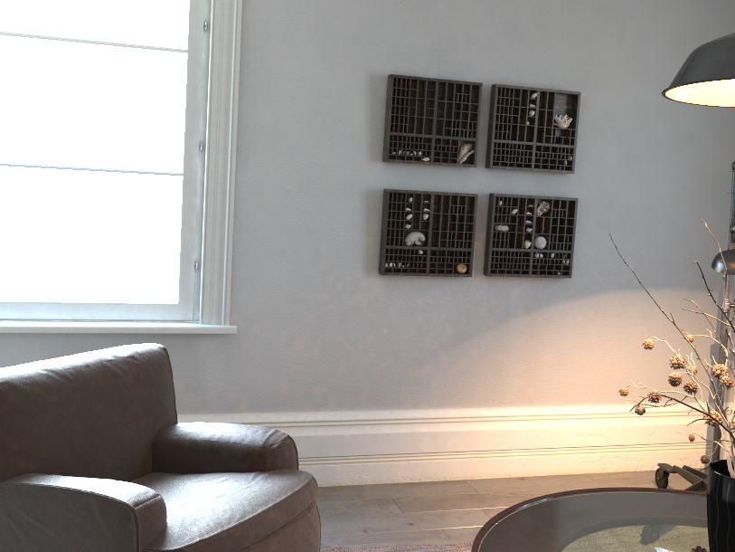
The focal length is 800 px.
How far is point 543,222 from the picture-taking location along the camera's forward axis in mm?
4022

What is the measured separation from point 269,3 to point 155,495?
7.67ft

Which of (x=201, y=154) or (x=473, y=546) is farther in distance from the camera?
(x=201, y=154)

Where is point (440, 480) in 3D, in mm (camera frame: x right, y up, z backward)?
(368, -1020, -4053)

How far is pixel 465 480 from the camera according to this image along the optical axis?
4070mm

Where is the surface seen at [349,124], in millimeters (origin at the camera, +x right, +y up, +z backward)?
(-86, 723, -3806)

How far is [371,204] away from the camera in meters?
3.87

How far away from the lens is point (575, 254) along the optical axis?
416 cm

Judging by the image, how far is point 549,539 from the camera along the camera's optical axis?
85.2 inches

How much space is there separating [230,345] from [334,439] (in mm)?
677

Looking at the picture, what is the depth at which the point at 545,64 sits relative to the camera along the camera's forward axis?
158 inches

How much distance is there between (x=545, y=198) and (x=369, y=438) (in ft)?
4.85

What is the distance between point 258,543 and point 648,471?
269 cm

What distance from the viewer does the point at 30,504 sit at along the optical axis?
2316 mm

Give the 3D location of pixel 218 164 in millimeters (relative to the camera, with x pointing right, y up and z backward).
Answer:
(-679, 510, -3657)

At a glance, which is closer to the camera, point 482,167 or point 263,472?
point 263,472

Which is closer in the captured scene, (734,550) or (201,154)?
(734,550)

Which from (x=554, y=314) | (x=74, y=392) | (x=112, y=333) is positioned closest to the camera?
(x=74, y=392)

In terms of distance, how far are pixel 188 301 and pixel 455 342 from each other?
4.34 feet

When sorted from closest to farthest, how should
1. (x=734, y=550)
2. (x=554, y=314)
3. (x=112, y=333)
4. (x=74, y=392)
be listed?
(x=734, y=550) < (x=74, y=392) < (x=112, y=333) < (x=554, y=314)

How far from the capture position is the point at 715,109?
4288mm

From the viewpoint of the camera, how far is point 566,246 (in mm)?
4090

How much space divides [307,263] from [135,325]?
2.71 ft
